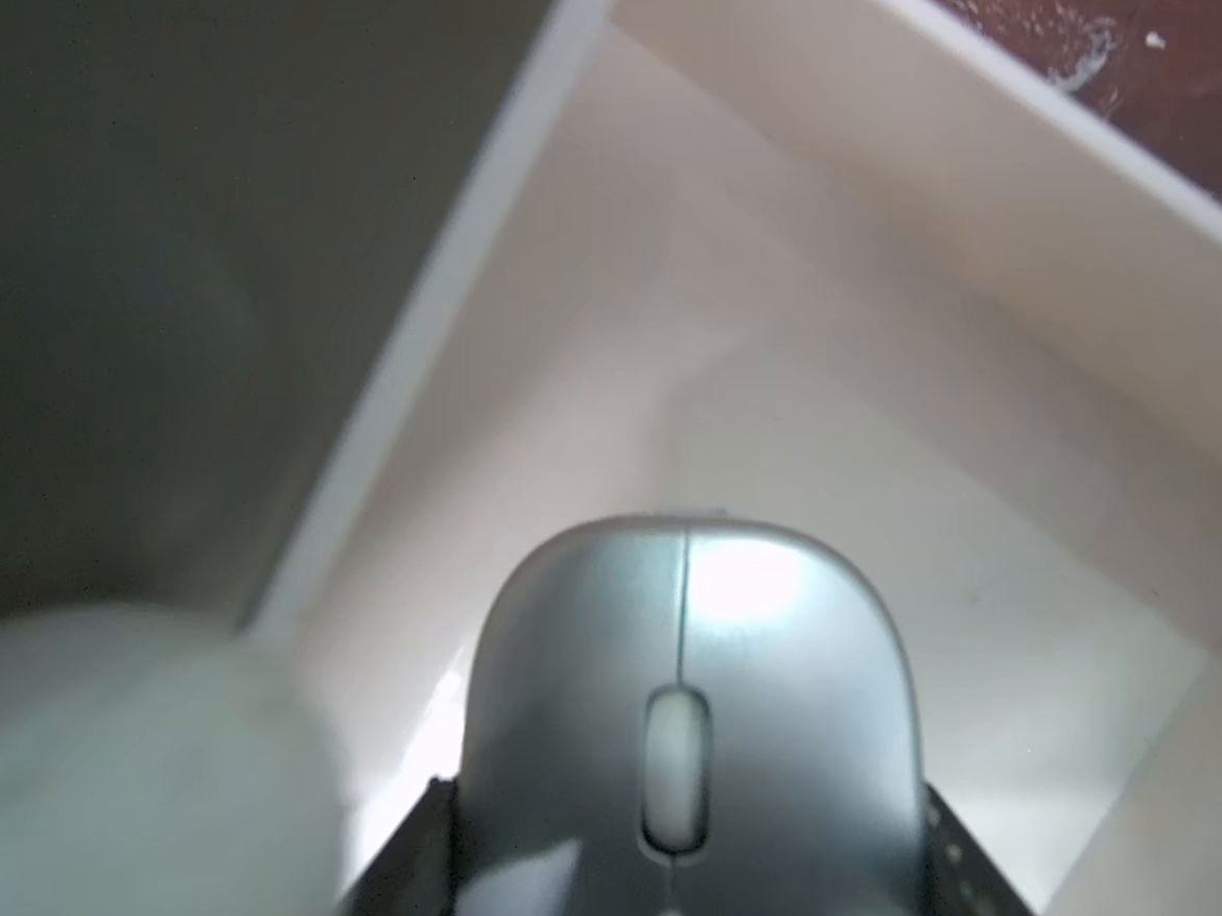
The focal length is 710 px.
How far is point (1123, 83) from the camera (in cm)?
20.8
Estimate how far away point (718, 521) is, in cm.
7.5
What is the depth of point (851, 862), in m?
0.07
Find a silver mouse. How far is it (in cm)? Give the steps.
Position in the image: (688, 784)
Edges: (457, 785), (922, 785)
Apparent size = 922 - 457 = 465 px
Real size ≈ 4.6 cm
Depth = focal length × real size / apparent size = 710 × 4.6 / 465 = 7.0 cm
